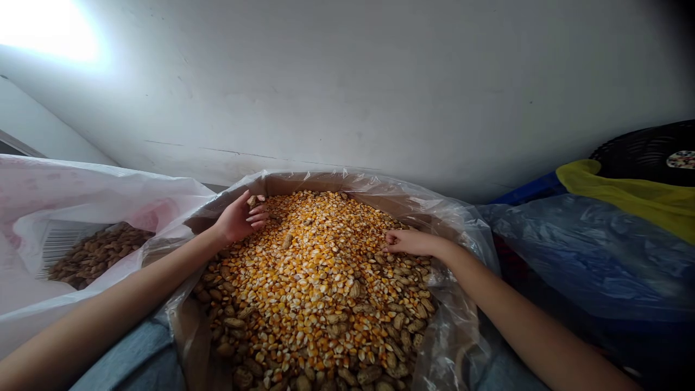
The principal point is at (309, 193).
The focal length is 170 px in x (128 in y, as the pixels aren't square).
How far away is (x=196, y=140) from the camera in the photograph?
425mm

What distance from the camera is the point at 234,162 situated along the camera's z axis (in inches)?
18.59

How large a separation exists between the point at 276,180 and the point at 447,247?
13.25 inches

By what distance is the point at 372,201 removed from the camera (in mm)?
432

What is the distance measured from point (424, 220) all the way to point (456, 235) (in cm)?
9.5

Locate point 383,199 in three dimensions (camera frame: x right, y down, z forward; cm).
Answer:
(17.8, 1.8, 41.3)

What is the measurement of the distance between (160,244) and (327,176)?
1.127 feet

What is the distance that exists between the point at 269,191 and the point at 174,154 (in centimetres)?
32.4

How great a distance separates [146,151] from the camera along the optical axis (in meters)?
0.493

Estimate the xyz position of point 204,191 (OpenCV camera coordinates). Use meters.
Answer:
(-0.246, -0.008, 0.398)

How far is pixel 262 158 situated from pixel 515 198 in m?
0.582

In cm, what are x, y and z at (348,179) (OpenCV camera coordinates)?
(9.3, -4.8, 41.9)

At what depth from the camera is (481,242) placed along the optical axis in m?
0.272

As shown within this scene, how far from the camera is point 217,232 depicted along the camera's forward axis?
0.273 meters

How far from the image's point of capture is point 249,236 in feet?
1.158

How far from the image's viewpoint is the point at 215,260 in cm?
28.6

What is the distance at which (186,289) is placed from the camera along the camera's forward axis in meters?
0.217

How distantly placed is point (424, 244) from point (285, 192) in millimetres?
320
